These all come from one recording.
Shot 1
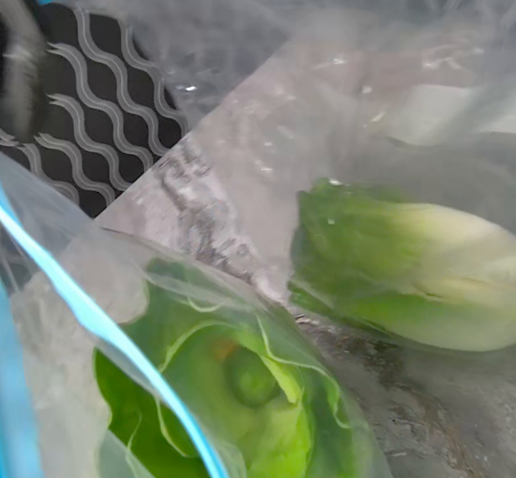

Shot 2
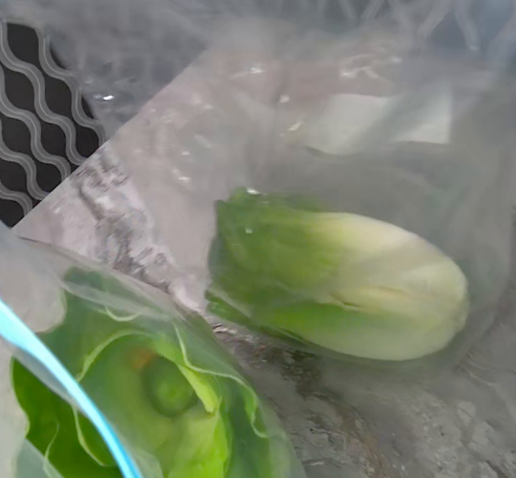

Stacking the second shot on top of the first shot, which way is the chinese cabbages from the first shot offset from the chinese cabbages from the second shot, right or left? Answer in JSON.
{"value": "right"}

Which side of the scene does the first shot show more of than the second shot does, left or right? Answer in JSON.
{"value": "left"}

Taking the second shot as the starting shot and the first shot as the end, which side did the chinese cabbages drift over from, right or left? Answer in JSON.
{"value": "left"}

